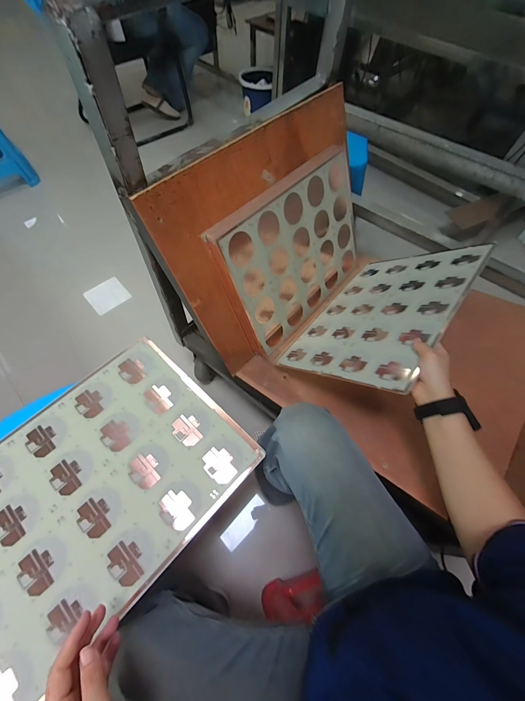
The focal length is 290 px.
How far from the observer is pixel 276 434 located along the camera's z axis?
1.671ft

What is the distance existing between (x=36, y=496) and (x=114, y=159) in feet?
1.668

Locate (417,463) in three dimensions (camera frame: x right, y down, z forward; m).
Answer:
(0.291, 0.212, 0.546)

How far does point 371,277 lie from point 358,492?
559mm

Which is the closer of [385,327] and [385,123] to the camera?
[385,327]

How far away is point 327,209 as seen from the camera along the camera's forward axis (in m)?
0.736

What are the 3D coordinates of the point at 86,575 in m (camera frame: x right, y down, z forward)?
(-0.241, 0.307, 0.397)

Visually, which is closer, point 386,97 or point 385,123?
point 385,123

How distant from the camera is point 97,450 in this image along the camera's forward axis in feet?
1.544

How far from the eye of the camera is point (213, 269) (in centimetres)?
59.7

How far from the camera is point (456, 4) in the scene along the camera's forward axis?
46.01 inches

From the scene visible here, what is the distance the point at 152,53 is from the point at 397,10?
1206 millimetres

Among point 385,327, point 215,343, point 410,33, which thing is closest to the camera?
point 385,327

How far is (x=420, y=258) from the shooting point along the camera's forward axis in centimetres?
73.5

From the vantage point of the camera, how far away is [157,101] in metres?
1.695

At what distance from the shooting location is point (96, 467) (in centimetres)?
45.9

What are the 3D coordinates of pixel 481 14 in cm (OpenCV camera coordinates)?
(84.3, -129.2, 111.9)

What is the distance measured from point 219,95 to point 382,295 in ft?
8.011

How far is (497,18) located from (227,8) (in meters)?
1.682

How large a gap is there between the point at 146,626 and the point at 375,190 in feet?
5.481

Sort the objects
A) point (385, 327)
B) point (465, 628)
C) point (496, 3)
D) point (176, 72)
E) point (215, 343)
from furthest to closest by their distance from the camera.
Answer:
point (176, 72)
point (496, 3)
point (215, 343)
point (385, 327)
point (465, 628)

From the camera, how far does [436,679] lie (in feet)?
0.692

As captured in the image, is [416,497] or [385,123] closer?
[416,497]
